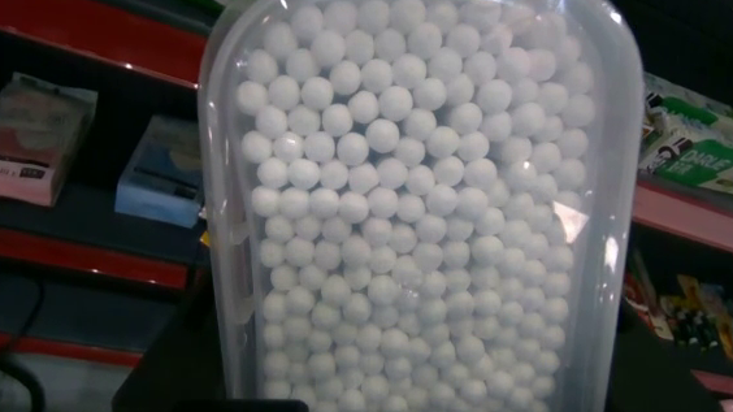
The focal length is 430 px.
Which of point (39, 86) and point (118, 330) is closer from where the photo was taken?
point (39, 86)

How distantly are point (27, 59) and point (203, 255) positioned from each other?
1.429 feet

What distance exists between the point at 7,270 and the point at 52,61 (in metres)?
0.473

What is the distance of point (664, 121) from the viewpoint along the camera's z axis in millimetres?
392

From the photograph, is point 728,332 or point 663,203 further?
point 728,332

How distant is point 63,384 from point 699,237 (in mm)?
1128

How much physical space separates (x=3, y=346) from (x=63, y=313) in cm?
11.4

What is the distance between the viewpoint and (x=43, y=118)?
2.059 feet

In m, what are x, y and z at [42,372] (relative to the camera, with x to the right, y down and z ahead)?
(-0.680, 0.349, 0.863)

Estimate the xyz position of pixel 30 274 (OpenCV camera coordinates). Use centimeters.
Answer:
(-71.0, 14.6, 87.3)

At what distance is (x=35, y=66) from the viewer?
67.9 centimetres

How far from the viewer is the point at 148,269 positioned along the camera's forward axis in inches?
24.61

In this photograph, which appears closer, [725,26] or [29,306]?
[725,26]

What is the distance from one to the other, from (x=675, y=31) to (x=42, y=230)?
0.932 meters

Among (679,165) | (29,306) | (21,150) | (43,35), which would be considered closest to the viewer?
(43,35)

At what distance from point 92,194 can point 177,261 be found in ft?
0.532

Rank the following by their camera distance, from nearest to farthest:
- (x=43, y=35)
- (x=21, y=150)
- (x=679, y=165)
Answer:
(x=43, y=35), (x=679, y=165), (x=21, y=150)

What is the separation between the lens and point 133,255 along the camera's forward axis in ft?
2.015

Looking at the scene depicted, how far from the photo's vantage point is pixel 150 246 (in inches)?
24.53

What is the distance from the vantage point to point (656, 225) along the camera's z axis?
1.466 feet

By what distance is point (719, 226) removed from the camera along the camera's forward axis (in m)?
0.457

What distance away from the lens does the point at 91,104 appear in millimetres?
680

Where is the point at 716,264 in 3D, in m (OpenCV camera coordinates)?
(0.851, 0.143, 1.054)
